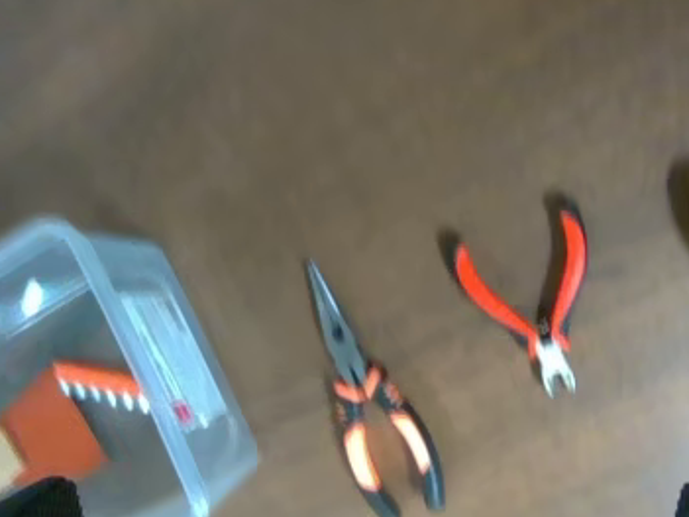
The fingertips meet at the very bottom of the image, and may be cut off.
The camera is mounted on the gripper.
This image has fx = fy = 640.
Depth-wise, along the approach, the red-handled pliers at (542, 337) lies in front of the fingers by 24.5 centimeters.
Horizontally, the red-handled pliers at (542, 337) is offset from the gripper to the right.
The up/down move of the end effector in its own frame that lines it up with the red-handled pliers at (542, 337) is 10.9 centimeters down.
